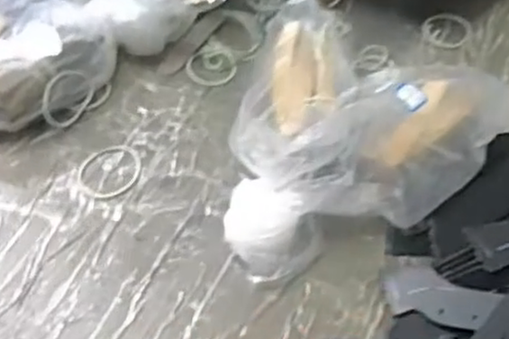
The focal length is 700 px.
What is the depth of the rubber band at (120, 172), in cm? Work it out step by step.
Endpoints: (77, 173), (141, 173)
Real size ≈ 4.9 cm
Size in pixels = 141 − 77 = 64 px
Distance from the camera = focal length × real size / size in pixels = 700 × 4.9 / 64 = 53.6 cm
